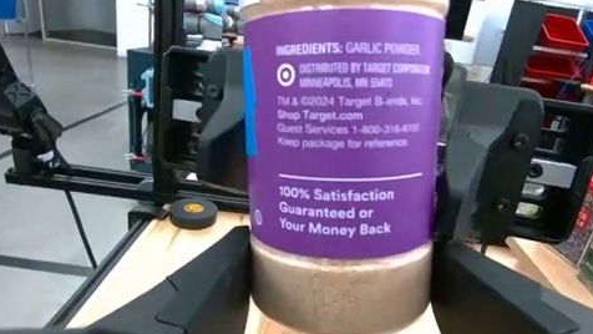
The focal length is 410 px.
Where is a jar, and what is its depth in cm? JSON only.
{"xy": [345, 165], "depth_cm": 8.2}
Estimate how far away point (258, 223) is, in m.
0.095
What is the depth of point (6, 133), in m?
0.695
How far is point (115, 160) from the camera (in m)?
3.033
